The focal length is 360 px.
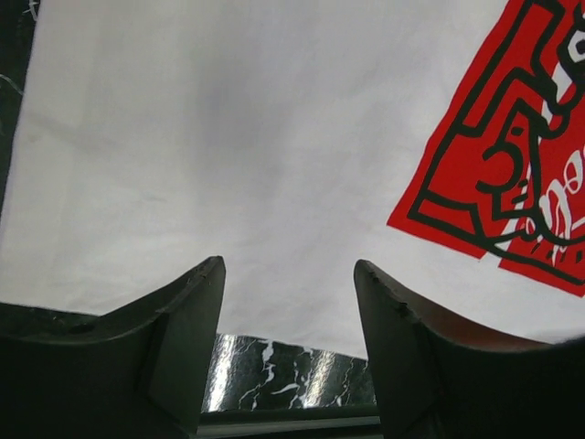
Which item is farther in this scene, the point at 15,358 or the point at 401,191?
the point at 401,191

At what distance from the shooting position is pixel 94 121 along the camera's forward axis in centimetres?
18.4

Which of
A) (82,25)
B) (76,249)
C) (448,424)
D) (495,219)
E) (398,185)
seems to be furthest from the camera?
(495,219)

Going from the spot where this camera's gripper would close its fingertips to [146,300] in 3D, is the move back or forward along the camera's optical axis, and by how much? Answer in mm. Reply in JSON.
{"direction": "back", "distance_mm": 54}

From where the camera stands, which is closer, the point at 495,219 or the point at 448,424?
the point at 448,424

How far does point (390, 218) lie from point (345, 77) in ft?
0.333

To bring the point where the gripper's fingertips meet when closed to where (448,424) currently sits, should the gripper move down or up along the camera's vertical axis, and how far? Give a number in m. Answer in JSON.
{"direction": "down", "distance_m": 0.020}

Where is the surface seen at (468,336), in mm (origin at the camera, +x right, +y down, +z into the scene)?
(36, 23, 73)

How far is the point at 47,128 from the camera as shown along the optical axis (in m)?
0.179

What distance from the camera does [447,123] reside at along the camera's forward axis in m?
0.232

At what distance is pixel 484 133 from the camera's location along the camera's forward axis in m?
0.242

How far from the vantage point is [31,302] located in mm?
215

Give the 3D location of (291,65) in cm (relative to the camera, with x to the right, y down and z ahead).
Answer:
(-0.2, -8.7, 19.6)

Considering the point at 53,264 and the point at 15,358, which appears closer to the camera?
the point at 15,358

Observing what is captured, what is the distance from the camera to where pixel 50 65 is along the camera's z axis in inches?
6.66

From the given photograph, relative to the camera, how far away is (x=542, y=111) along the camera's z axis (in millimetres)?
245

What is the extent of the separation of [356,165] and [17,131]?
18.7cm

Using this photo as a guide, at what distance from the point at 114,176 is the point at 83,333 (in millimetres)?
148

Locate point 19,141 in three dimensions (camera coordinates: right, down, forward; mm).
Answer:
(-139, -41, 179)

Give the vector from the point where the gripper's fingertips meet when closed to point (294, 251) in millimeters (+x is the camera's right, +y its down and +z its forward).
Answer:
(3, 1, 97)

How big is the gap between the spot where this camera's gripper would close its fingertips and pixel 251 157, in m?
0.088

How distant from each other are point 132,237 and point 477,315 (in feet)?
0.963

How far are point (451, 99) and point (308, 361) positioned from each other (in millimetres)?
223

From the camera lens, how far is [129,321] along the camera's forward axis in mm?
80

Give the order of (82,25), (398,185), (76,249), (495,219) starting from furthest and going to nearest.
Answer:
(495,219), (398,185), (76,249), (82,25)

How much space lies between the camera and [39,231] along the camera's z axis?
199 millimetres

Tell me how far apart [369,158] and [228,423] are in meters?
0.248
